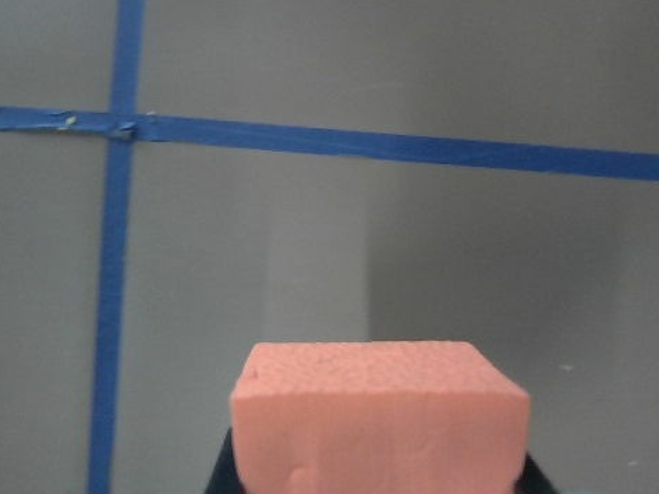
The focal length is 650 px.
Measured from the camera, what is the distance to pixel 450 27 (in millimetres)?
236

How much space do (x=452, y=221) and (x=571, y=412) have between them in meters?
0.085

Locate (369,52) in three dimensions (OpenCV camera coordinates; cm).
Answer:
(1.5, -7.2, 23.8)

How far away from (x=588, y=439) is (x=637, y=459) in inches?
0.79

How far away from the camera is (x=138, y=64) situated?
0.239 metres

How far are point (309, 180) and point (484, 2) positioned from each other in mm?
91

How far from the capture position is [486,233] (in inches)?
9.52

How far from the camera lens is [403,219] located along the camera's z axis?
242 millimetres

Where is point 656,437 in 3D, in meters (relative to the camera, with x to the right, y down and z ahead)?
(0.123, 0.072, 0.247)

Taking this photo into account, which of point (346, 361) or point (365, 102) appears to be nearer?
point (346, 361)

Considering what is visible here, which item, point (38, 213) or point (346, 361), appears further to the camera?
point (38, 213)

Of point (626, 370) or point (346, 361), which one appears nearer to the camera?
point (346, 361)

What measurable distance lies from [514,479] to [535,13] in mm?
172

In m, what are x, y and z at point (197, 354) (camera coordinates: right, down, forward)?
(-0.051, 0.041, 0.247)

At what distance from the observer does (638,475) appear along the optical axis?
24.8 cm

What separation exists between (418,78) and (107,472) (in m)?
0.192

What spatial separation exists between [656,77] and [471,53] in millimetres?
68

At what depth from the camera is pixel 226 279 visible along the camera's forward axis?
0.245 meters

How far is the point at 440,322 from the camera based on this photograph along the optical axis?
0.803ft

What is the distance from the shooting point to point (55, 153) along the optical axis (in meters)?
0.243

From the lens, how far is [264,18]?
23.7 centimetres
